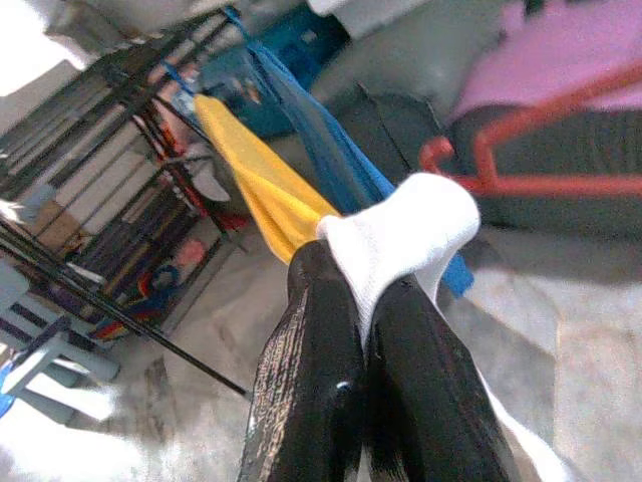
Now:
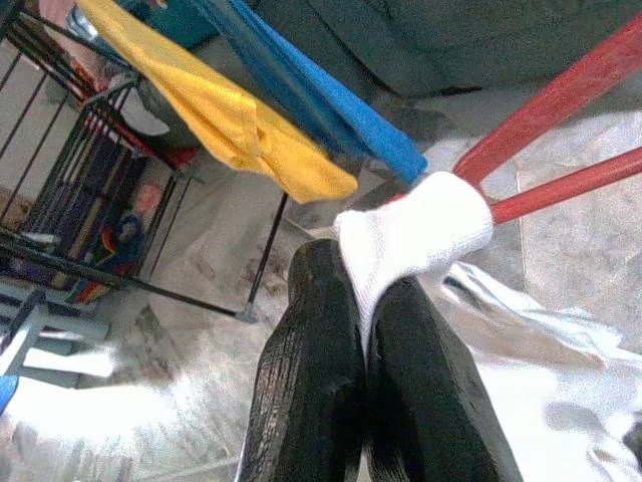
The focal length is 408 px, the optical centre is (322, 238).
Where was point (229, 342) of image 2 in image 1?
[231, 421]
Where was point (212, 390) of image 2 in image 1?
[200, 468]
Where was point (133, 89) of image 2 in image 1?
[209, 161]
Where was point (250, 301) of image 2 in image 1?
hidden
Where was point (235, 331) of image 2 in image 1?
[240, 411]
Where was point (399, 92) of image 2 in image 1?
hidden
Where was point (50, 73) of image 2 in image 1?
[141, 129]
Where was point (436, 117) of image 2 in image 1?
[483, 245]
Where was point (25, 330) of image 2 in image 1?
[41, 353]
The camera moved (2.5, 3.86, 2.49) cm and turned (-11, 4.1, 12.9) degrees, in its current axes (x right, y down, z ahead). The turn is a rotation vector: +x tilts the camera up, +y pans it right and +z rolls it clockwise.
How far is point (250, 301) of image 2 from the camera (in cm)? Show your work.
Match in image 1: hidden, so can't triangulate
Estimated depth ≈ 112.5 cm
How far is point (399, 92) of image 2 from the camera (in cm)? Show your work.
Match in image 1: hidden, so can't triangulate
Estimated depth ≈ 103.4 cm
